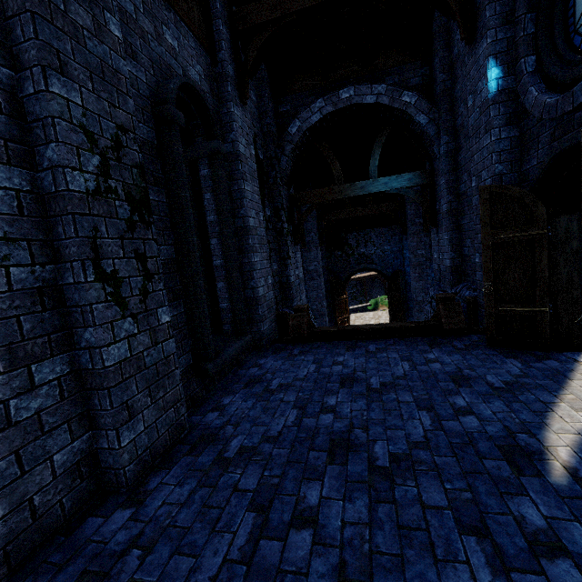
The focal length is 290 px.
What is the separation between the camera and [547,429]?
9.05 feet

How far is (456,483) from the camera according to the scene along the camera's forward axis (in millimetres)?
2285

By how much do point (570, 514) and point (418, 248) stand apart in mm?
13094

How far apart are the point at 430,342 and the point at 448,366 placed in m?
1.15

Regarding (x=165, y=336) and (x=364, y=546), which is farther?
(x=165, y=336)

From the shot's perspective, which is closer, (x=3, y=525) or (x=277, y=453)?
(x=3, y=525)

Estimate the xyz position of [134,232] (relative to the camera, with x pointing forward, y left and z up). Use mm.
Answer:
(2943, 1587, 593)

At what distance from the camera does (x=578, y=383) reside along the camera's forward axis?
3.49m

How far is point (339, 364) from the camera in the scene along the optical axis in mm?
4988

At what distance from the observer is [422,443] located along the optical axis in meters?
2.79

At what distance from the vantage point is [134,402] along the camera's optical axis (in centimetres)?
275

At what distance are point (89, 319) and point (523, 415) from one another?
168 inches

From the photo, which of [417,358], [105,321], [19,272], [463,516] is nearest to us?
[463,516]

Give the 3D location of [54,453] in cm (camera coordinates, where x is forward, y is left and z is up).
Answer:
(231, 188, -129)

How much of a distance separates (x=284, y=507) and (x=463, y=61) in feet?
28.8

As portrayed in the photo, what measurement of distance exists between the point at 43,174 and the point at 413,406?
14.0ft

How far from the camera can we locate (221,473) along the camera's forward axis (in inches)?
107

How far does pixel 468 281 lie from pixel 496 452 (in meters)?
5.72

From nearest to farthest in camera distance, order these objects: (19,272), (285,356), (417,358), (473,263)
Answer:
(19,272) → (417,358) → (285,356) → (473,263)

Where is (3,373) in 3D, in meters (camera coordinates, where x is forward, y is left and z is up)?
(2.04, 2.01, -0.58)

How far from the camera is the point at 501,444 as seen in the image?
264 cm

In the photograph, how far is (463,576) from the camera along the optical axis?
1651 mm
